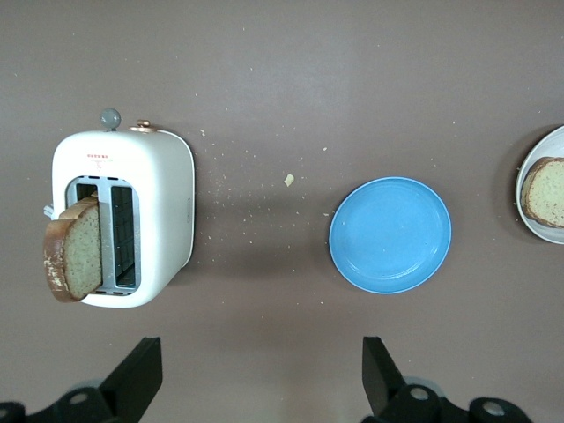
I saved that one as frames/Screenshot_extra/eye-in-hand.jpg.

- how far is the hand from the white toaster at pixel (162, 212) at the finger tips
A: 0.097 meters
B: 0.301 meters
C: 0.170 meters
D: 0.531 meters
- B
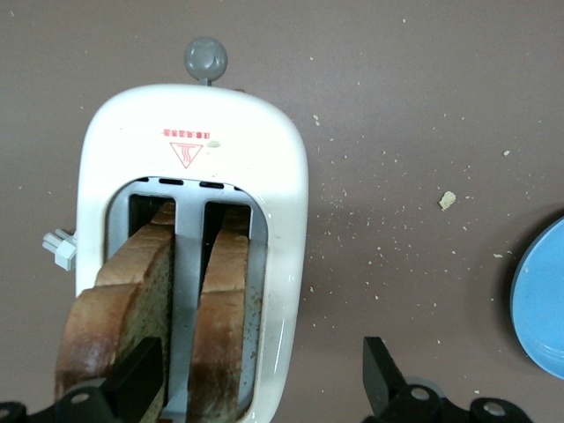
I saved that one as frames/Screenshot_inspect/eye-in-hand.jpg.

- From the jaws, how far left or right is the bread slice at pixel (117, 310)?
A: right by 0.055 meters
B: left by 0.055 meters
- B
